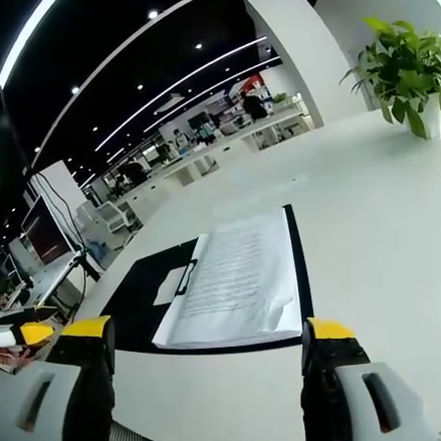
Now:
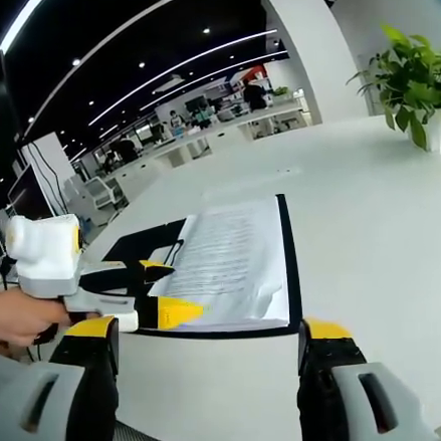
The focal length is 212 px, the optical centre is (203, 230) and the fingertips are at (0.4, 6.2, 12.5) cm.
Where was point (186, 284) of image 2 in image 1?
[201, 303]
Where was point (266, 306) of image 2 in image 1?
[277, 319]
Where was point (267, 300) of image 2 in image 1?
[279, 313]
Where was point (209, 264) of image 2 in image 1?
[222, 281]
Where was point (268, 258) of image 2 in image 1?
[279, 271]
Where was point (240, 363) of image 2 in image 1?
[254, 374]
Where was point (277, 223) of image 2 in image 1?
[286, 235]
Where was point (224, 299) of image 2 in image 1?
[238, 315]
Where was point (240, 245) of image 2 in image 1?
[251, 260]
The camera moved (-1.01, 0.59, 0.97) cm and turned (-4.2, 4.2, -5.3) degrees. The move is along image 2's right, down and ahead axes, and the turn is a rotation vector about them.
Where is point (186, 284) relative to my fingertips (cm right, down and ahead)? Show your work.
Same point in image 1: (201, 303)
Lens distortion: small
Corrected for the turn = (201, 303) rotated by (4.2, -4.2, 5.3) degrees = (180, 285)
Disparity in x = 180 - 186 = -6 px, too small to triangulate
Depth ≈ 31.1 cm
Right of the camera ≈ -2.6 cm
Down from the camera ≈ 8.2 cm
Offset = (right, down, depth) - fingertips = (-2.6, 8.2, 31.1) - (0.4, 6.2, 12.5) = (-3.0, 2.0, 18.6) cm
Between the fingers? no
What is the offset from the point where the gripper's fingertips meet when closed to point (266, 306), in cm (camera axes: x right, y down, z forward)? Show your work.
Same point in image 1: (277, 319)
Lens distortion: too large to triangulate
Depth ≈ 21.5 cm
Right of the camera ≈ 6.9 cm
Down from the camera ≈ 8.4 cm
Offset = (right, down, depth) - fingertips = (6.9, 8.4, 21.5) - (0.4, 6.2, 12.5) = (6.5, 2.2, 9.0) cm
Between the fingers? no
